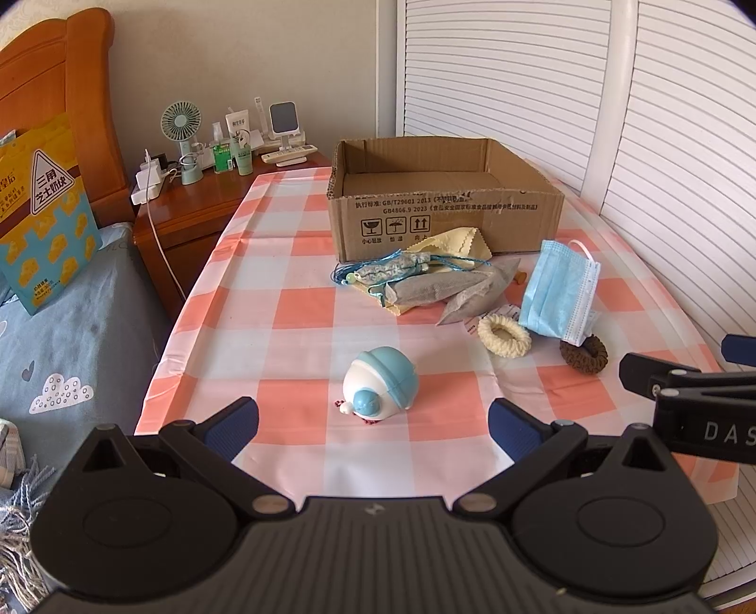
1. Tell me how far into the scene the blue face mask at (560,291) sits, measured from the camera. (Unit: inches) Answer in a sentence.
The range from the camera to the blue face mask at (560,291) is 10.7 in.
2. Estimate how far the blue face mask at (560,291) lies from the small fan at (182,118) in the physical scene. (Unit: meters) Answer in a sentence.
The vector from the small fan at (182,118) to the blue face mask at (560,291) has a length of 0.850 m.
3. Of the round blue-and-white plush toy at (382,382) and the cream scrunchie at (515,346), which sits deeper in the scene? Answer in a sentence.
When the round blue-and-white plush toy at (382,382) and the cream scrunchie at (515,346) are compared by camera distance, the farther is the cream scrunchie.
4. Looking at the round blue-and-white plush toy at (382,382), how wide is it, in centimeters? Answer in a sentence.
The round blue-and-white plush toy at (382,382) is approximately 4.6 cm in width.
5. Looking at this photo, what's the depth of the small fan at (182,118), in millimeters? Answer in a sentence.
The z-distance from the camera to the small fan at (182,118) is 647 mm.
